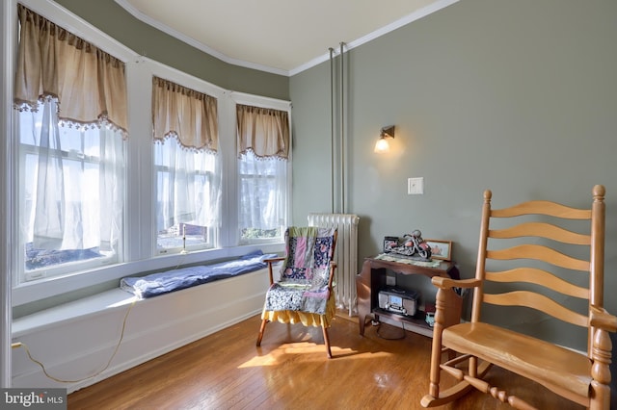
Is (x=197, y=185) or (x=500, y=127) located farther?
(x=197, y=185)

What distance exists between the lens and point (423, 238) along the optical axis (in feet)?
7.03

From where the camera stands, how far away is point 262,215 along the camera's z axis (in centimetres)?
299

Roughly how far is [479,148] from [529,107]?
14.5 inches

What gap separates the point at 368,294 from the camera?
209cm

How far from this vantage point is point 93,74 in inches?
70.9

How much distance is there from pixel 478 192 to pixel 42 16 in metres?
3.08

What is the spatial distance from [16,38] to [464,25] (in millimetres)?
2910

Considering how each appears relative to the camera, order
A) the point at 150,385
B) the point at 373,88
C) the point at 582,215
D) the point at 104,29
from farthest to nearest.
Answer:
the point at 373,88
the point at 104,29
the point at 150,385
the point at 582,215

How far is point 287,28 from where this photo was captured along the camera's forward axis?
2.30 meters

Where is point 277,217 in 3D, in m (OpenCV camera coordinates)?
(-0.38, 0.16, 3.08)

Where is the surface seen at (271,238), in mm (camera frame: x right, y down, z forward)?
(-455, 407, 3129)

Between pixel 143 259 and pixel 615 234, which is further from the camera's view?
pixel 143 259

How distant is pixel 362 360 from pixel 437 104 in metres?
2.04

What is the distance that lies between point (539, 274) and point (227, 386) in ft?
6.30

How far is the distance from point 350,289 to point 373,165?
1214mm

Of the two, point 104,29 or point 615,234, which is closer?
point 615,234

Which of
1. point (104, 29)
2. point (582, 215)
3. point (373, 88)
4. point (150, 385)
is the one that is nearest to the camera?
point (582, 215)

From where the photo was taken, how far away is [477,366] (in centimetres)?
164

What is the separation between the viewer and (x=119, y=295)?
183 cm

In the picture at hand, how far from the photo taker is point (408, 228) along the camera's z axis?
7.33 feet

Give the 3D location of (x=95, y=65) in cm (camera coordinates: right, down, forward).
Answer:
(-151, -99, 181)

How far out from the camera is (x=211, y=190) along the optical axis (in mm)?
2635
